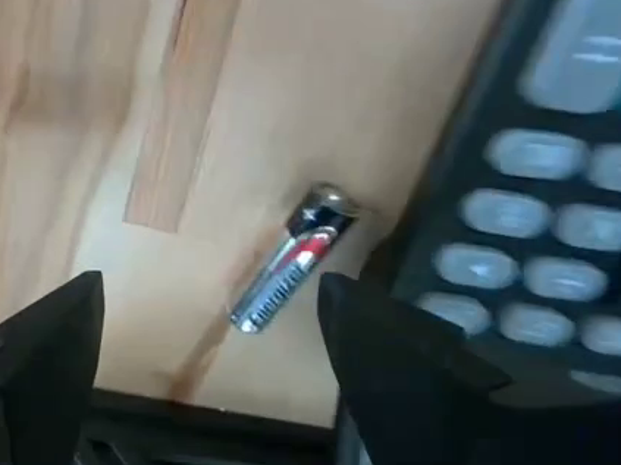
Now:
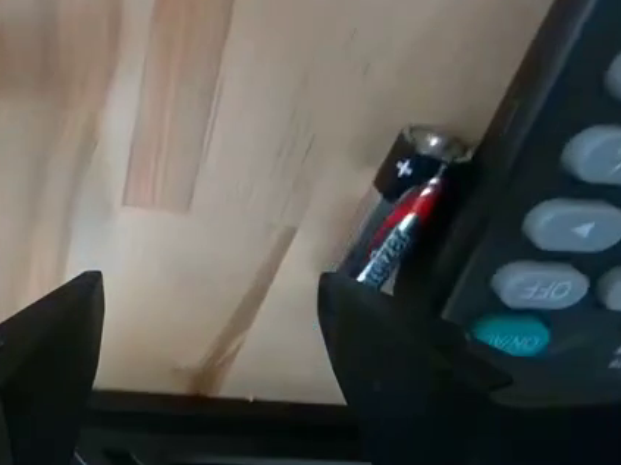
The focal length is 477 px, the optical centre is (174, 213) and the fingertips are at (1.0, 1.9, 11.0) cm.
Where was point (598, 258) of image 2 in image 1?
[492, 295]
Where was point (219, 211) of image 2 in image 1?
[201, 234]
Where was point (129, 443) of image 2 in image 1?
[112, 437]
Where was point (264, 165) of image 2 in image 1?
[241, 199]
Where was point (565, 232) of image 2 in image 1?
[464, 269]
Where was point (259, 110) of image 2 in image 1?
[236, 155]
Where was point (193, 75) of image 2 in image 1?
[186, 125]
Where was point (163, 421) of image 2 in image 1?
[143, 421]
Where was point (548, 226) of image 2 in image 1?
[450, 264]
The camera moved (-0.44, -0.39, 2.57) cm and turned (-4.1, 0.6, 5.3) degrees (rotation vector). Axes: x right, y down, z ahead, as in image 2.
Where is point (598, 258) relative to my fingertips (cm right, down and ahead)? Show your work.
Same point in image 1: (492, 295)
Lens distortion: small
Without the rotation = (492, 295) rotated by (4.1, -0.6, -5.3) degrees = (487, 231)
Disparity in x = 487 - 598 = -111 px
Pixels from centre = 487 - 174 = 313 px
Depth = (focal length * move right - pixels from centre * move ahead) / disparity = (477 * (-0.44) - 313 * 2.57) / (-111) = (-209.88 - 804.41) / (-111) = -1014.29 / (-111) = 9.1 cm
Right of the camera = (x - centre x) * depth / focal length = (598 - 174) * 9.1 / 477 = 8.1 cm
Down from the camera = (y - centre y) * depth / focal length = (258 - 213) * 9.1 / 477 = 0.9 cm
Offset = (right, down, depth) - fingertips = (8.1, 0.9, 9.1) - (1.0, 1.9, 11.0) = (7.1, -1.0, -1.9) cm
Between the fingers? no
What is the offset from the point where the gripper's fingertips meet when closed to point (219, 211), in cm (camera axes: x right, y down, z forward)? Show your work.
Same point in image 1: (201, 234)
Lens distortion: small
Without the rotation = (201, 234) rotated by (4.1, -0.6, -5.3) degrees = (196, 198)
Disparity in x = 196 - 219 = -23 px
Pixels from centre = 196 - 174 = 22 px
Depth = (focal length * move right - pixels from centre * move ahead) / disparity = (477 * (-0.44) - 22 * 2.57) / (-23) = (-209.88 - 56.54) / (-23) = -266.42 / (-23) = 11.6 cm
Right of the camera = (x - centre x) * depth / focal length = (219 - 174) * 11.6 / 477 = 1.1 cm
Down from the camera = (y - centre y) * depth / focal length = (211 - 213) * 11.6 / 477 = 0.0 cm
Offset = (right, down, depth) - fingertips = (1.1, 0.0, 11.6) - (1.0, 1.9, 11.0) = (0.1, -1.9, 0.6) cm
Between the fingers? maybe
